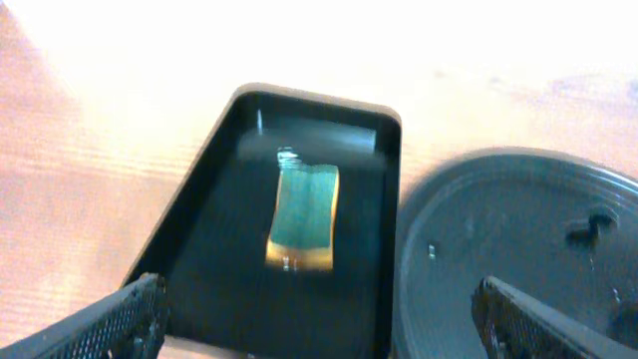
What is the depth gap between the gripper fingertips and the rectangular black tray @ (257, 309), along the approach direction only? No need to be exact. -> About 11 cm
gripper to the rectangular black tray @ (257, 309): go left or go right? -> Left
